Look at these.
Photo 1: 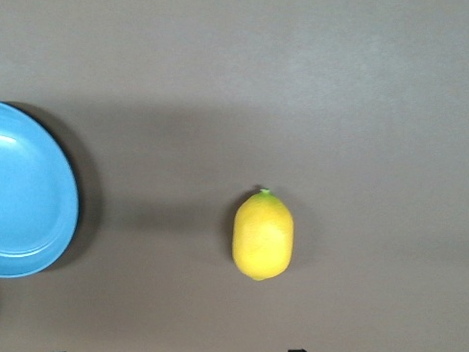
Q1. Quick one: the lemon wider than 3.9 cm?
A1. Yes.

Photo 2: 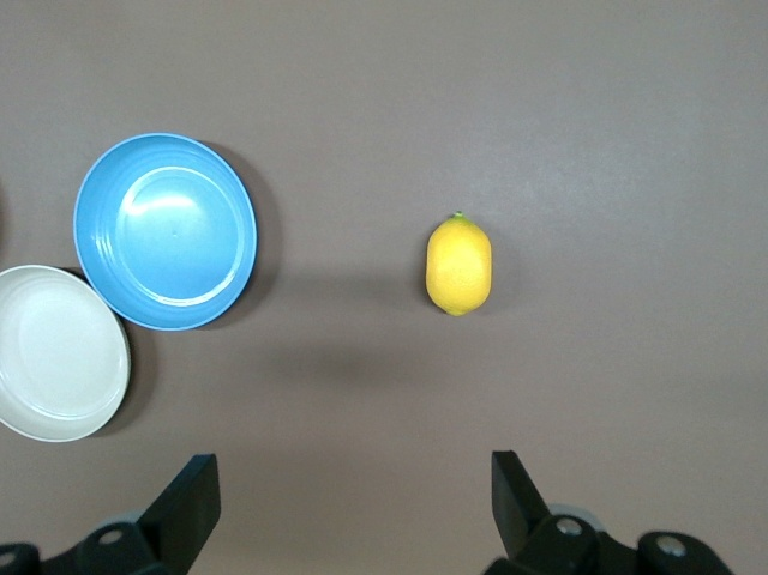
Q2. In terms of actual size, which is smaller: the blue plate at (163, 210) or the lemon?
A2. The lemon.

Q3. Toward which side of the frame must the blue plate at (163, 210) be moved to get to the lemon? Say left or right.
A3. Right.

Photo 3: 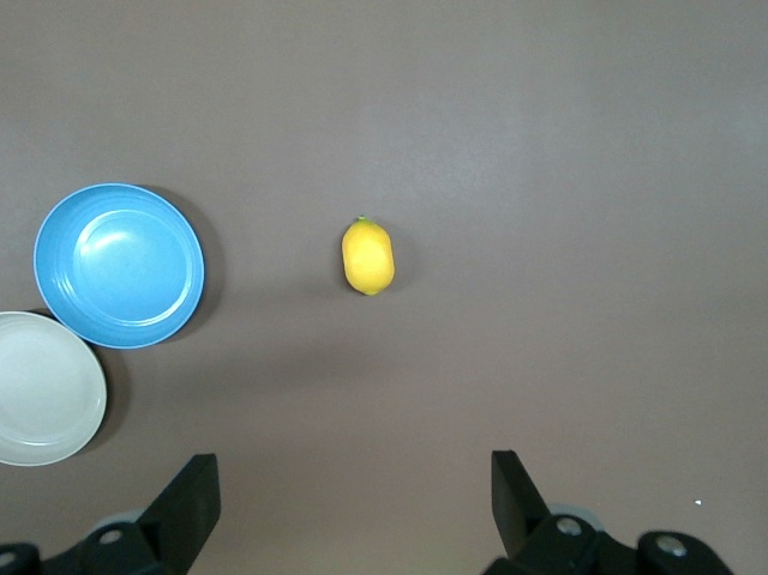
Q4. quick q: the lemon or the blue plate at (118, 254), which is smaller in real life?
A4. The lemon.

